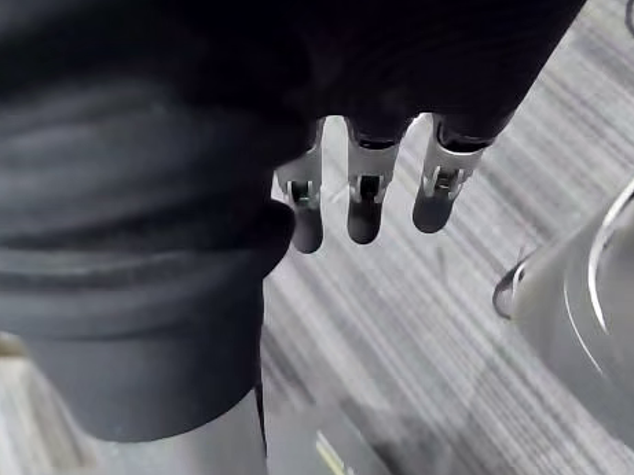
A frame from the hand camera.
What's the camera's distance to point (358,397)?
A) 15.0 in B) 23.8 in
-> B
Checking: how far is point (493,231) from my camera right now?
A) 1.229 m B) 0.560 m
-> B
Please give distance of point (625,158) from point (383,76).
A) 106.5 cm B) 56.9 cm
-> B
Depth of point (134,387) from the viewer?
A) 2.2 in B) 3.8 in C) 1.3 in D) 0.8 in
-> A
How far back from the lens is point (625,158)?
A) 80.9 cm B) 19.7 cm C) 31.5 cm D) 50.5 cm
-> D
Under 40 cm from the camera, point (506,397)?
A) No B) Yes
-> A
